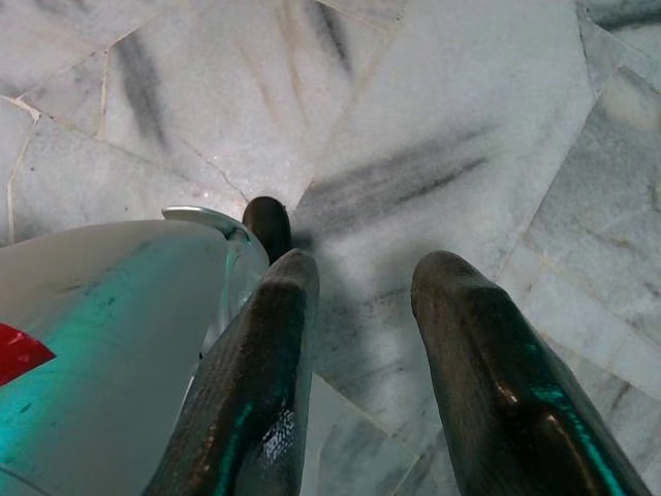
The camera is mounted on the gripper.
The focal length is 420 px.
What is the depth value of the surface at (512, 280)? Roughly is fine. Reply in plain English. About 693 millimeters from the camera.
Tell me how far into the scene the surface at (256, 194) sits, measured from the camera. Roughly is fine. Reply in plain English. 639 millimeters.
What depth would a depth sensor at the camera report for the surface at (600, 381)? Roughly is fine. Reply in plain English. It's roughly 728 millimeters from the lens.
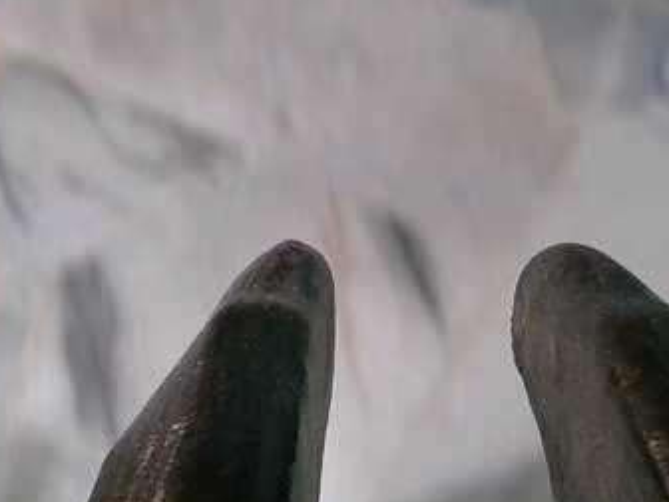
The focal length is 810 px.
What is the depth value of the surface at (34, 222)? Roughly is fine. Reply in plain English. About 787 millimeters from the camera.
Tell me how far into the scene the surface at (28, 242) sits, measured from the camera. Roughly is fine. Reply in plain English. 779 millimeters.
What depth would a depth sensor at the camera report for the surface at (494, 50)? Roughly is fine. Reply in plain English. It's roughly 836 millimeters from the lens.
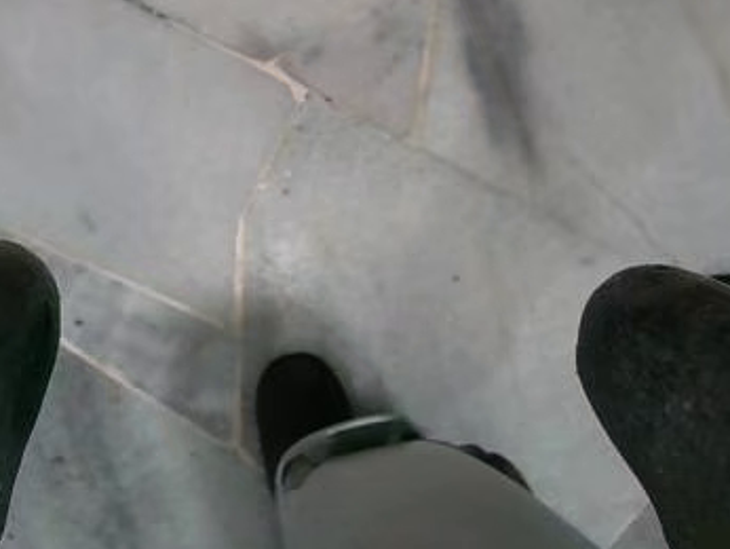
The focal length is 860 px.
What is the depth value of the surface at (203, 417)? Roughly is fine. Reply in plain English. About 651 millimeters from the camera.
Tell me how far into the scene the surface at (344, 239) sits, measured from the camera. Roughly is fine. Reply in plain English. 666 millimeters.
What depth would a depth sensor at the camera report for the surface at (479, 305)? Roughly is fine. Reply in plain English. It's roughly 679 millimeters from the lens.
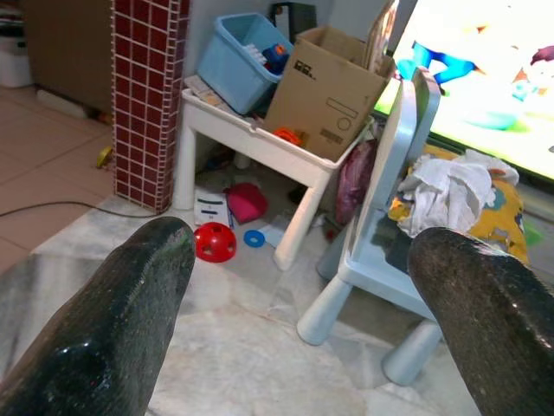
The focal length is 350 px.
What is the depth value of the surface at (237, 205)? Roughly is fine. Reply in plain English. About 1216 millimeters from the camera.
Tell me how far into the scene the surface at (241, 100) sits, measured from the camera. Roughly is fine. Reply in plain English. 1032 millimeters.
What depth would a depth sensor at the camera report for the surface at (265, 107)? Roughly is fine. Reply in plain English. It's roughly 1093 millimeters from the lens.
